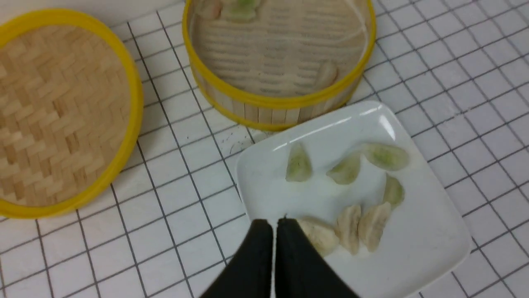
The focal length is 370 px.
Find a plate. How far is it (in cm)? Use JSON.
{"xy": [425, 246], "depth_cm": 45.0}
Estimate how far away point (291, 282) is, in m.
0.083
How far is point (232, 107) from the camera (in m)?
0.485
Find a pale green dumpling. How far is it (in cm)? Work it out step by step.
Position in the image: (298, 167)
Opposite edges: (288, 162), (310, 162)
Span in the image = 310 - 288 = 22 px
True span ≈ 2.8 cm
Depth = focal length × true span / span in the image = 370 × 2.8 / 22 = 47.1 cm
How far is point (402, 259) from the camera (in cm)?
44.3
